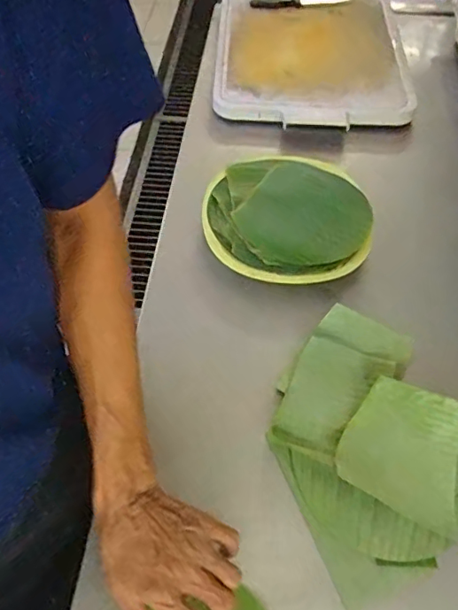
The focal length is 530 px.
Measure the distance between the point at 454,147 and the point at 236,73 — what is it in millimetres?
459

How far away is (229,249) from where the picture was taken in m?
0.71

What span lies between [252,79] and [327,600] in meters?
0.87

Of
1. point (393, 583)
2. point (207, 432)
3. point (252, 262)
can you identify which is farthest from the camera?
point (252, 262)

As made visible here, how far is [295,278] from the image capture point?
688 millimetres

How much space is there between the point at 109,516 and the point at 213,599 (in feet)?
0.36

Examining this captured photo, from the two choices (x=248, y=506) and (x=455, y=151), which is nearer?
(x=248, y=506)

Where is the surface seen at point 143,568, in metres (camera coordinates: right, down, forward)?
(-0.071, 0.219, 0.445)

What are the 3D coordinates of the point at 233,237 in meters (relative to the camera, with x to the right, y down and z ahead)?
(0.006, -0.093, 0.724)

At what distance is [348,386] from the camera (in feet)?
2.06

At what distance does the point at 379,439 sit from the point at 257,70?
75.6 cm

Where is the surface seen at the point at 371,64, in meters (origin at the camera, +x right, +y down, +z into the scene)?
(0.282, -0.477, 1.031)

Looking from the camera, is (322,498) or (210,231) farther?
(210,231)

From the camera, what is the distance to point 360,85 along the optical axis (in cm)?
99.0

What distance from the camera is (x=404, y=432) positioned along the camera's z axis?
59.1 cm

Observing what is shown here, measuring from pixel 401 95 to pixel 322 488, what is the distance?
72.5 cm

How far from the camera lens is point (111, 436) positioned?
1.508 feet

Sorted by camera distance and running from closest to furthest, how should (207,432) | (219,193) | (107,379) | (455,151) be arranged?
(107,379), (207,432), (219,193), (455,151)

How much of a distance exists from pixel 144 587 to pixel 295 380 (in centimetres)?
28.0

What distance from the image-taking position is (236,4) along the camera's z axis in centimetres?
113.7

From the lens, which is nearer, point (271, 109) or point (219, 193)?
point (219, 193)

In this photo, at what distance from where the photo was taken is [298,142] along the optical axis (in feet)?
2.97

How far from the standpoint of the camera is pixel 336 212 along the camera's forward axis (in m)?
0.77
